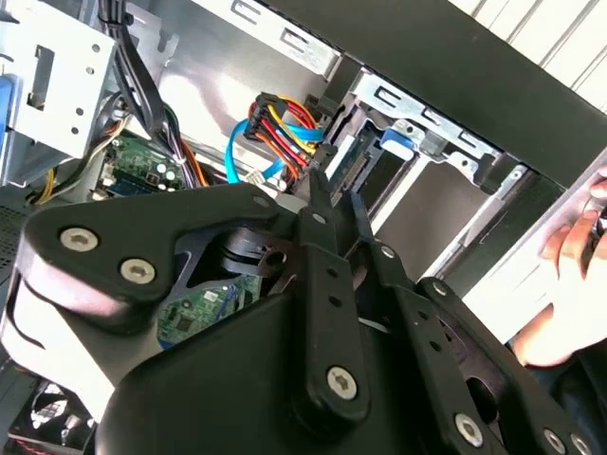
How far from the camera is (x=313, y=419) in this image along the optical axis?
60 mm

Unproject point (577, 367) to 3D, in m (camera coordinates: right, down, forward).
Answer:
(0.395, 0.204, 0.534)

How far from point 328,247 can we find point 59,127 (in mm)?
148

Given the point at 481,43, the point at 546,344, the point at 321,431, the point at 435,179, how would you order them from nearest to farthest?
the point at 321,431, the point at 481,43, the point at 435,179, the point at 546,344

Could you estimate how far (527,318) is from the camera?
1.543ft

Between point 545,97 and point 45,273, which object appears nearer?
point 45,273

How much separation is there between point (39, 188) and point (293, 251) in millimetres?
352

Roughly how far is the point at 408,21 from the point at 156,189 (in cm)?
26.9

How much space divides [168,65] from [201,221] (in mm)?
273

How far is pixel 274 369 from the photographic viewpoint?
69mm

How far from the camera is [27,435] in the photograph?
31.2 cm

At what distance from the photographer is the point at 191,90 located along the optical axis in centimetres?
32.3

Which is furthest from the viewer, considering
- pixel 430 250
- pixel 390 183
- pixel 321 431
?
pixel 430 250

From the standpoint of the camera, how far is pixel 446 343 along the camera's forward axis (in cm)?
8.8

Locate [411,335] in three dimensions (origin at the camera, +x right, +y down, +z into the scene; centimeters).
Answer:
(2.5, 2.5, 8.5)

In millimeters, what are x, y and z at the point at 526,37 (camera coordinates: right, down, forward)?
(187, -157, 309)

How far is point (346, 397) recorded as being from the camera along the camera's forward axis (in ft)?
0.203

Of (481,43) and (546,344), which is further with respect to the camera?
(546,344)

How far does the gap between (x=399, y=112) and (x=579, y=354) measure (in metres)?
0.537

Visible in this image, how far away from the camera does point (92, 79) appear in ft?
0.539

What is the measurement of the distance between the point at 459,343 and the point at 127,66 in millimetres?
201

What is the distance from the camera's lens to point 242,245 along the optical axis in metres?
0.107
